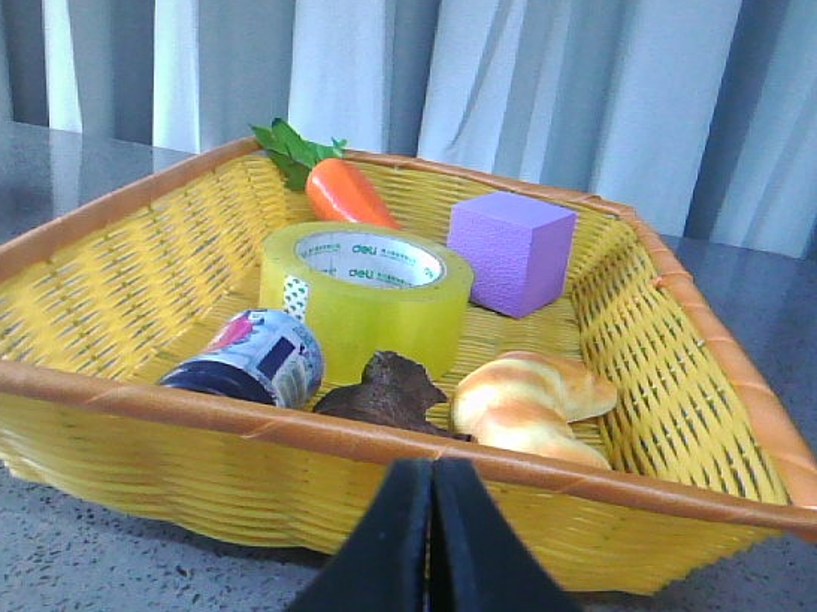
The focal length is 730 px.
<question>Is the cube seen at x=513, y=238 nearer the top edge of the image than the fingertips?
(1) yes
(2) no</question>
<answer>(1)</answer>
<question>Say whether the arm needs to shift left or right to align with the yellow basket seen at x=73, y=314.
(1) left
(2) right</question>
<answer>(1)</answer>
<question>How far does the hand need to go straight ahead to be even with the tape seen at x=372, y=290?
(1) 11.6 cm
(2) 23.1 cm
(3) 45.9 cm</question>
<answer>(2)</answer>
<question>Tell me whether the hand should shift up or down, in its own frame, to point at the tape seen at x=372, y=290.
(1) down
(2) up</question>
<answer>(1)</answer>
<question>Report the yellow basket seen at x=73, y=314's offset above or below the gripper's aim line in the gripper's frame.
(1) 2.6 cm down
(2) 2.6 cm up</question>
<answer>(1)</answer>
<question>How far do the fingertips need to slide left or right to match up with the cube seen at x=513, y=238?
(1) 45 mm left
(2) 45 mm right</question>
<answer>(2)</answer>
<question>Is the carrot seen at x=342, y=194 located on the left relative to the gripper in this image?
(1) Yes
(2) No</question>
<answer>(1)</answer>
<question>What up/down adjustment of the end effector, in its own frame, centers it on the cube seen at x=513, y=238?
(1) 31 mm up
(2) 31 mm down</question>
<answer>(2)</answer>
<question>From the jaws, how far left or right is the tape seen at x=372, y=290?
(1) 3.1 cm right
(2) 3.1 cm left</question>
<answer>(2)</answer>
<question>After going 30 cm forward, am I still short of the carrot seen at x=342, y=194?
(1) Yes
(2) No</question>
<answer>(1)</answer>
